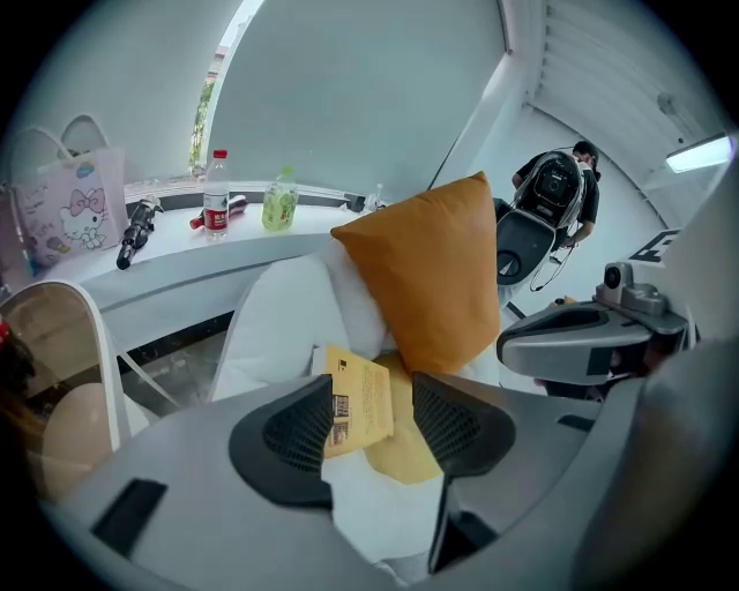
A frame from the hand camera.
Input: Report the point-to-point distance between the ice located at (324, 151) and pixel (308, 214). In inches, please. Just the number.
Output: no ice in view
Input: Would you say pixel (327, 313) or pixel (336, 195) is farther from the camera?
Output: pixel (336, 195)
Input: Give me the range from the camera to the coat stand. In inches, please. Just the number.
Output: coat stand not found
